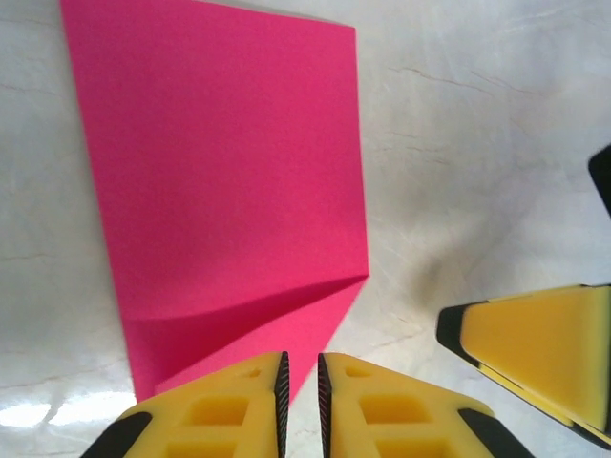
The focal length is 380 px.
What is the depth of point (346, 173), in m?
0.146
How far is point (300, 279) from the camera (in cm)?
14.1
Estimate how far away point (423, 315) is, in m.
0.184
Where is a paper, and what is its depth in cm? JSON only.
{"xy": [221, 172], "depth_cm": 11.9}
